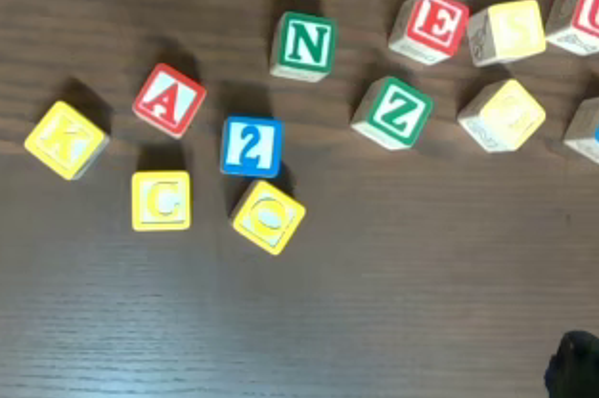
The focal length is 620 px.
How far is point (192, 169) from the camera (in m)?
0.355
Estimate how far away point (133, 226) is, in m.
0.320
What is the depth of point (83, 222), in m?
0.347
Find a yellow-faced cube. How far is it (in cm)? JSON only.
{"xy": [67, 140], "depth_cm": 31.8}
